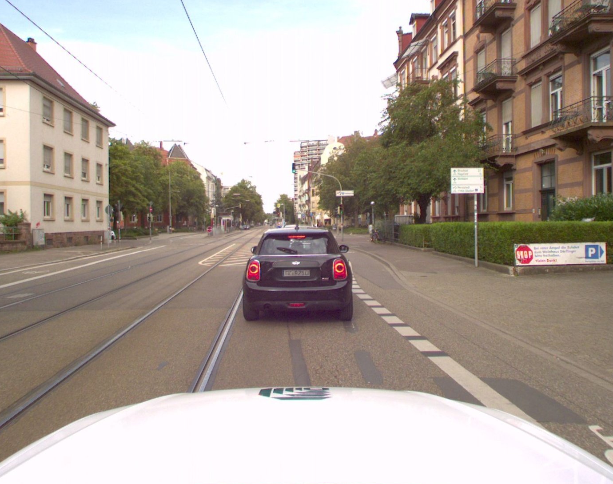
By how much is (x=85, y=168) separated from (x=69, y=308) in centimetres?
2793

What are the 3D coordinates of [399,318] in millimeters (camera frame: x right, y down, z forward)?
(1465, 1193, 7016)

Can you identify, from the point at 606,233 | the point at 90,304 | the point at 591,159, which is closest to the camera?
the point at 90,304

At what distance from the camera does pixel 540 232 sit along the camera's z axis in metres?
11.5

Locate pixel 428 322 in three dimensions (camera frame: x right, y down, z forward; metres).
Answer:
(1.88, 1.22, 6.81)

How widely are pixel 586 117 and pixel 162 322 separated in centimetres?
1723

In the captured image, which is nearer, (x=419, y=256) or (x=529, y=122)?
(x=419, y=256)

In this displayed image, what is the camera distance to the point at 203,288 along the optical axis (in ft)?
33.9

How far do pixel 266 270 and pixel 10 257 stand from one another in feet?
65.0

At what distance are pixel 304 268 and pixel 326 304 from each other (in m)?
0.59

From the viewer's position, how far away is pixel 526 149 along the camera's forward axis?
20242 millimetres

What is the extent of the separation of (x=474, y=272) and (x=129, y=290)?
9.14 metres

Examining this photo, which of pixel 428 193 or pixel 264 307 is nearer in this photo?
pixel 264 307

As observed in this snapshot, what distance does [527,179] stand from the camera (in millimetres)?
20577

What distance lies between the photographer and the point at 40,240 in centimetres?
2496

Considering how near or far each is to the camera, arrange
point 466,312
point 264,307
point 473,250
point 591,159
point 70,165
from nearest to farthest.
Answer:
point 264,307, point 466,312, point 473,250, point 591,159, point 70,165

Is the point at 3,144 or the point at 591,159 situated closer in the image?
the point at 591,159

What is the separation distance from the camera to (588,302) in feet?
26.5

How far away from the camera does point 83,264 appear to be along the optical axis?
667 inches

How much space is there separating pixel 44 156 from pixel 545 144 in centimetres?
2778

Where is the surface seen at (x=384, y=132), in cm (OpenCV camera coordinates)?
(441, -618, 2463)

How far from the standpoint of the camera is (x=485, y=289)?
967 cm

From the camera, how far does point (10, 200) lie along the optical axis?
24231 mm
